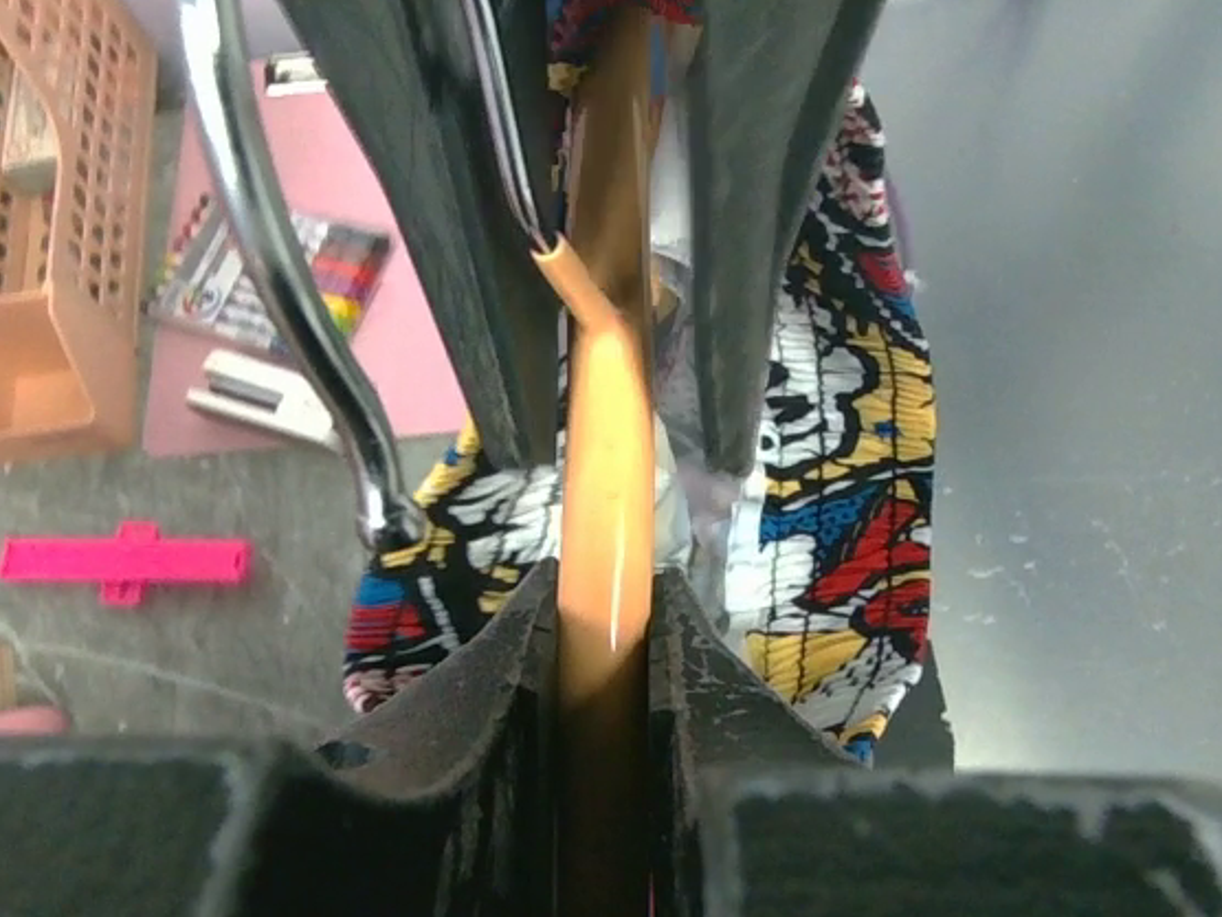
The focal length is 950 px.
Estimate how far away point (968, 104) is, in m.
0.650
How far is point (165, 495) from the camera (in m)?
0.585
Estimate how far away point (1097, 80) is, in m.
0.653
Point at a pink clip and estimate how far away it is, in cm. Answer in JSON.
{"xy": [132, 561], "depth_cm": 55.4}
